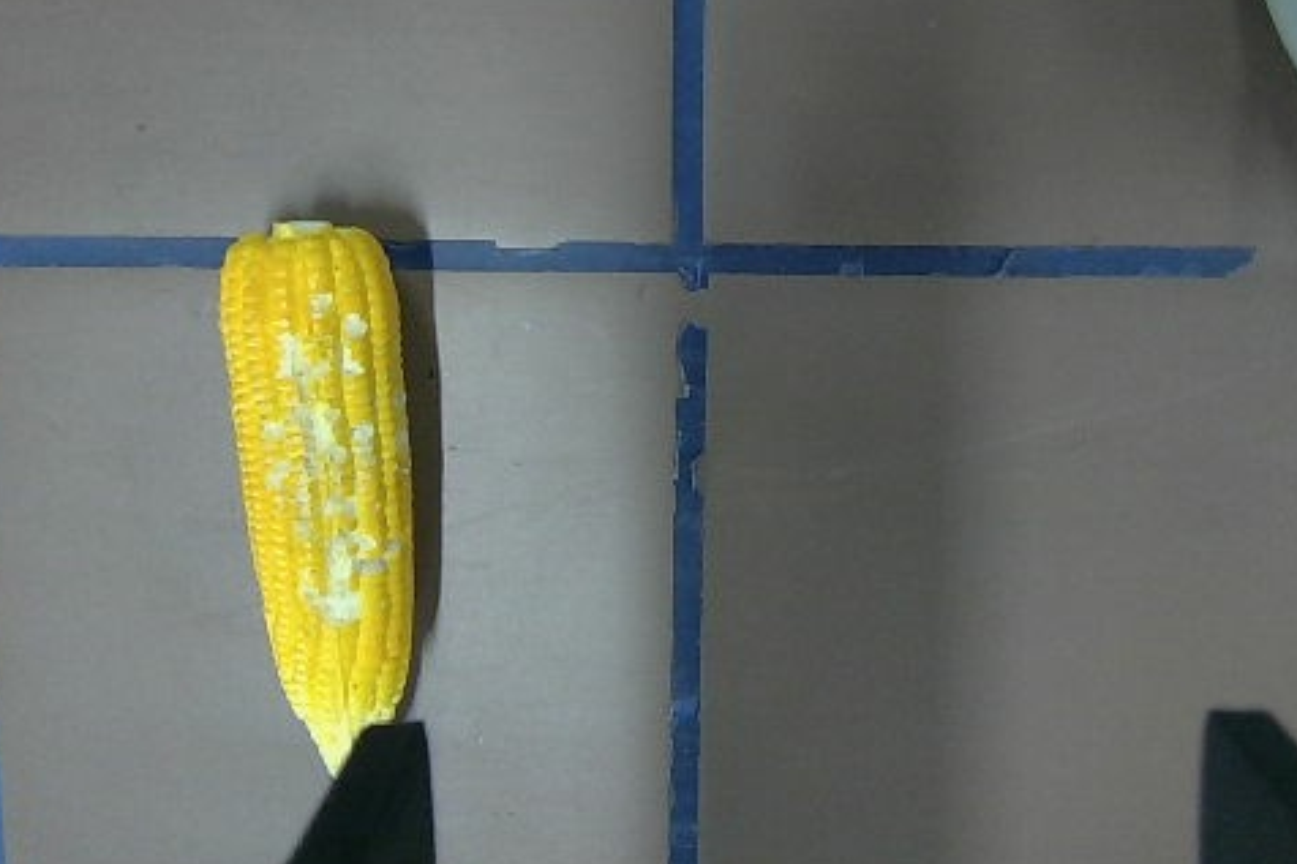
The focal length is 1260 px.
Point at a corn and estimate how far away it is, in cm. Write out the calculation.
Pixel: (309, 301)
Endpoints: (246, 505), (408, 485)
Apparent size = sqrt((408 - 246)^2 + (505 - 485)^2) = 163 px
Physical size ≈ 4.8 cm
Distance from the camera = focal length * physical size / apparent size = 1260 * 4.8 / 163 = 37.1 cm
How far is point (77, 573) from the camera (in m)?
0.422
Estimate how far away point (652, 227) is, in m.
0.407
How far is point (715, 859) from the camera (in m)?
0.445
